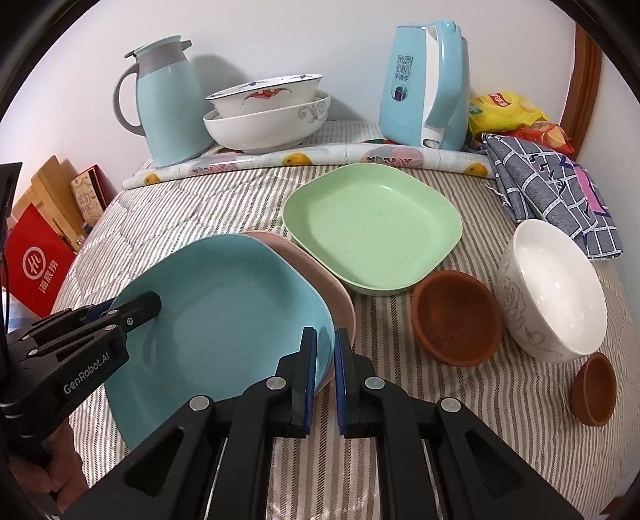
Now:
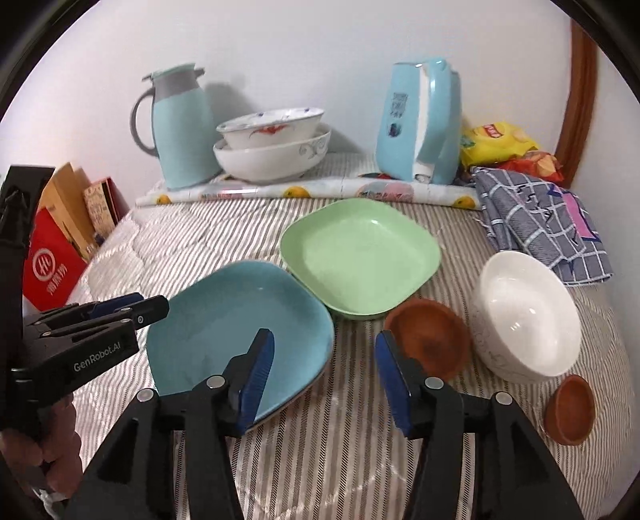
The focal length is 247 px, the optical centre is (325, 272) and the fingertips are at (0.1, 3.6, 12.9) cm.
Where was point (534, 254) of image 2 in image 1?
[555, 225]
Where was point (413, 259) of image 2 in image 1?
[433, 227]
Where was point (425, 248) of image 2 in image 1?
[444, 216]
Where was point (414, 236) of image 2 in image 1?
[432, 202]
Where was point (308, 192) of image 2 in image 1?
[310, 158]
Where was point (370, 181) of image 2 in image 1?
[376, 146]
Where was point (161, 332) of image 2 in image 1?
[152, 323]
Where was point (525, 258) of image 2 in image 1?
[550, 228]
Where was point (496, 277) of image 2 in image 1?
[524, 247]
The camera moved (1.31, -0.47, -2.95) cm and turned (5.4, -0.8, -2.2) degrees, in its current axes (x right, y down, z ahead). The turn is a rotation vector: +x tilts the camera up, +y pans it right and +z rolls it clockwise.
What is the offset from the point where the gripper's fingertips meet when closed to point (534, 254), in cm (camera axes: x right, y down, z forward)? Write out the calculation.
In image 1: (555, 225)
Lens distortion: too large to triangulate
Depth: about 20.9 cm
Right of the camera: about 24.3 cm
Down from the camera: about -2.1 cm
Offset = (right, down, depth) - fingertips = (24.3, -2.1, 20.9) - (0.1, 3.6, 12.9) = (24.2, -5.7, 8.0) cm
Between the fingers? no
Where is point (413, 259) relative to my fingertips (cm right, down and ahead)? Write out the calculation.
In image 1: (433, 227)
Lens distortion: too large to triangulate
Depth: about 25.4 cm
Right of the camera: about 9.5 cm
Down from the camera: about -1.5 cm
Offset = (right, down, depth) - fingertips = (9.5, -1.5, 25.4) - (0.1, 3.6, 12.9) = (9.4, -5.1, 12.5) cm
Between the fingers? no
